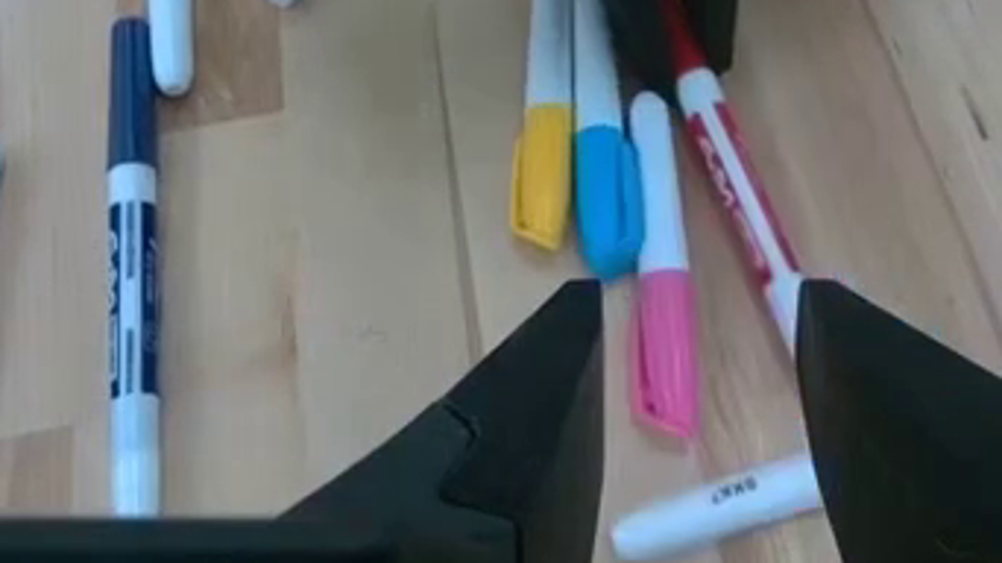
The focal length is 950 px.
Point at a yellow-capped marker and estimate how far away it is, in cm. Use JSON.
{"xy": [543, 145], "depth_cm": 23.8}
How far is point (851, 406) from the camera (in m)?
0.086
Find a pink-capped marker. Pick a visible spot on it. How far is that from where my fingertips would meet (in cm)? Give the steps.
Where the fingertips would meet: at (704, 310), depth ~ 10.9 cm
Pink-capped marker: at (669, 300), depth ~ 22.0 cm
Ahead = object depth - fingertip depth = 22.0 - 10.9 = 11.1 cm
Right of the fingertips ~ 0.3 cm
Down from the fingertips ~ 1.7 cm
Total distance = sqrt(ahead**2 + right**2 + down**2) = sqrt(11.1**2 + 0.3**2 + 1.7**2) = 11.2 cm
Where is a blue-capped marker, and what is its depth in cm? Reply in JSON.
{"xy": [602, 148], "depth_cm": 23.7}
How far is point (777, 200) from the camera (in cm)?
24.2
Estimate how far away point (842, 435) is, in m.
0.088
